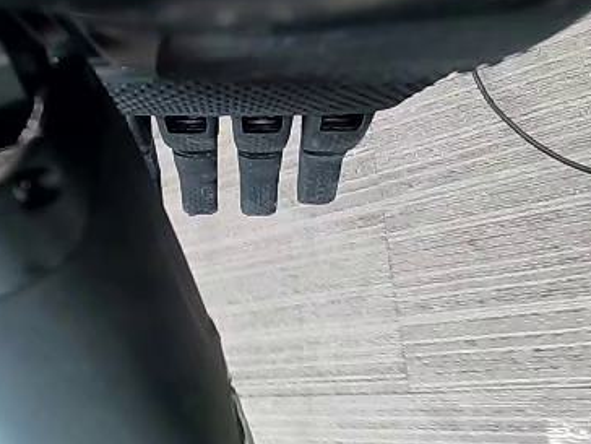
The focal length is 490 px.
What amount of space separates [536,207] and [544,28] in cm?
62.3

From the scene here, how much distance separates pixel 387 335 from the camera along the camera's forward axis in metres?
0.684

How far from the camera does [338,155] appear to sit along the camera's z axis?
0.487 feet

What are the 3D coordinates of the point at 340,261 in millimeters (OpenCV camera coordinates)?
(64, 58, 738)

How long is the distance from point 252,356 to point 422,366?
0.269 metres

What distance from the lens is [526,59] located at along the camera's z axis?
64.4 cm

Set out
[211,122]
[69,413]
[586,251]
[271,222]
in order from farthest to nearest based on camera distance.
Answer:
[271,222] → [586,251] → [211,122] → [69,413]

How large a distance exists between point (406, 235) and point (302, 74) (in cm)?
64.7

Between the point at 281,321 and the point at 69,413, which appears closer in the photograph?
the point at 69,413

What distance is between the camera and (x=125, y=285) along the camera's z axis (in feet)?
0.174

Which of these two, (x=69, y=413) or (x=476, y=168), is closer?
(x=69, y=413)

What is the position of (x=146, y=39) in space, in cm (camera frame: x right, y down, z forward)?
(-1.6, -2.0, 5.2)

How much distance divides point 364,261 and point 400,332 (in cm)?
11.1

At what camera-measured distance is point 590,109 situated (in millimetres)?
604

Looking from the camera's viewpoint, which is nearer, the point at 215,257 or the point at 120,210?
the point at 120,210

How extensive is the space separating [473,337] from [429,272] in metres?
0.096

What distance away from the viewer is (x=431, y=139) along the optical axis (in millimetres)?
697

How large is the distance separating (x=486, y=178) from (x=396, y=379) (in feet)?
0.936

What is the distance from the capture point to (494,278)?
0.634 meters

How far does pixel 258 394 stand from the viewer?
2.518 feet

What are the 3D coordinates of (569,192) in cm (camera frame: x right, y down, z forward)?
(31.1, -3.3, 61.0)

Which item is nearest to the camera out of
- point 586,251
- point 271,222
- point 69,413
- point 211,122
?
point 69,413

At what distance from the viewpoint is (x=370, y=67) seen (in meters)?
0.062
